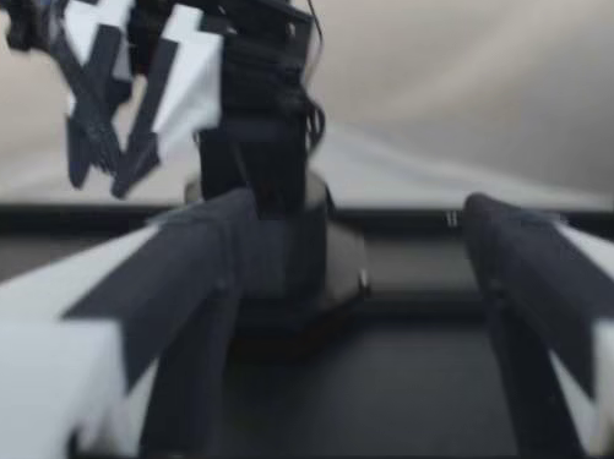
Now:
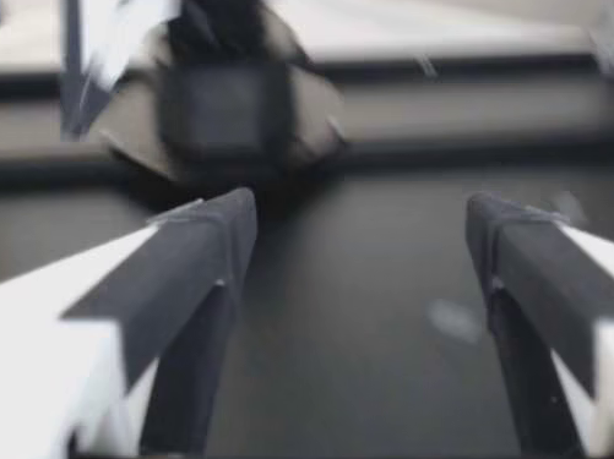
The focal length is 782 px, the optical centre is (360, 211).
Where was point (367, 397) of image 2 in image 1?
out of view
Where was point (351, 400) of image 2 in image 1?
out of view
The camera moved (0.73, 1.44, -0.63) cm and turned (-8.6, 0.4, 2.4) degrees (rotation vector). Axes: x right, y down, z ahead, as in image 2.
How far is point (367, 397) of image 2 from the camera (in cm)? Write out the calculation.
Match in image 1: out of view, so can't triangulate
Estimated depth: about 47.4 cm
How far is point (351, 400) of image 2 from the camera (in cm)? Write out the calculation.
Match in image 1: out of view, so can't triangulate
Estimated depth: about 47.2 cm
